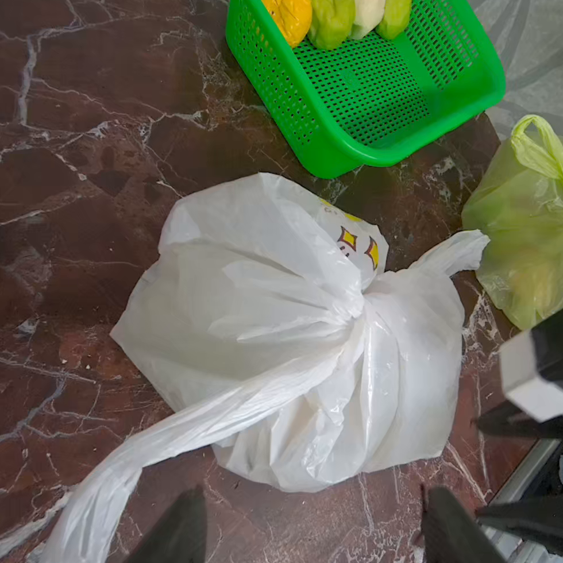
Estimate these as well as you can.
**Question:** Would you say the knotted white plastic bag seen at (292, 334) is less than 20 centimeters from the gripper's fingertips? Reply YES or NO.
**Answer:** YES

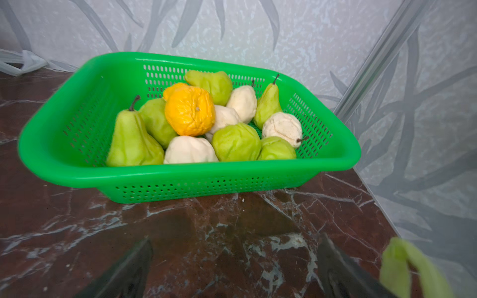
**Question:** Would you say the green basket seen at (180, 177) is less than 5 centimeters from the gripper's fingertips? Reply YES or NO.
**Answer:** NO

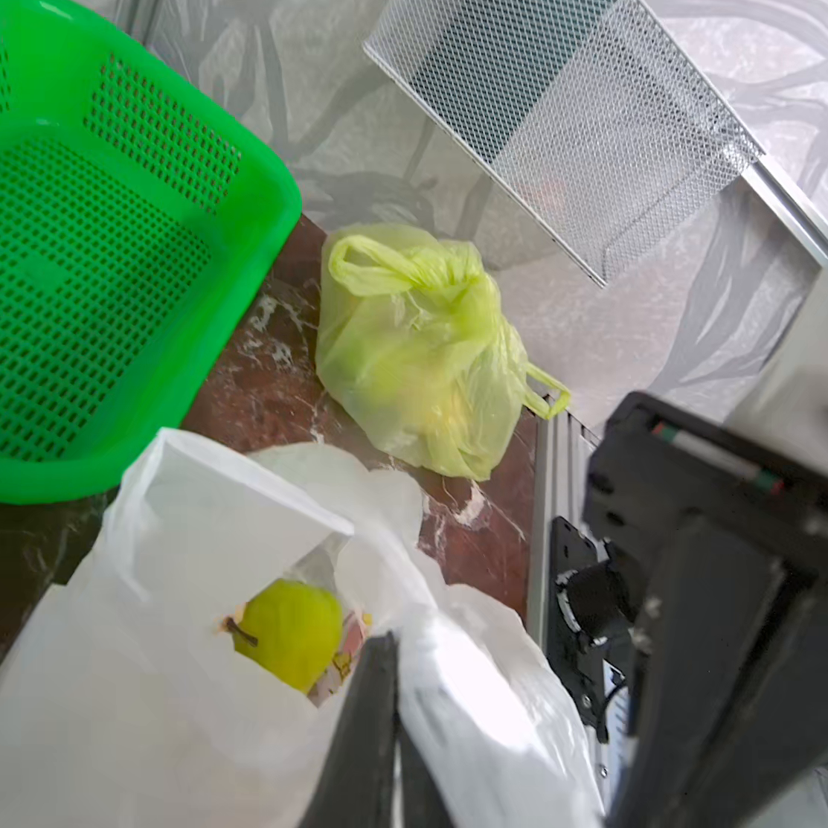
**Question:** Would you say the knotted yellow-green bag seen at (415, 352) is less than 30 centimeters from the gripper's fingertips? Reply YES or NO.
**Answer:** NO

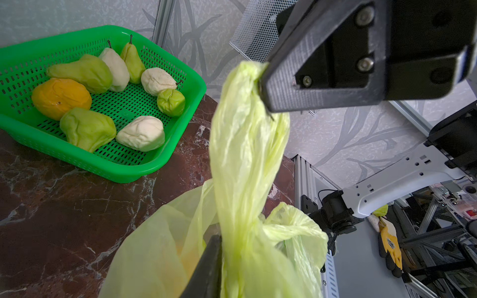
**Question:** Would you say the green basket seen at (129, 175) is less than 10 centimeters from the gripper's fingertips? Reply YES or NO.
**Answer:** NO

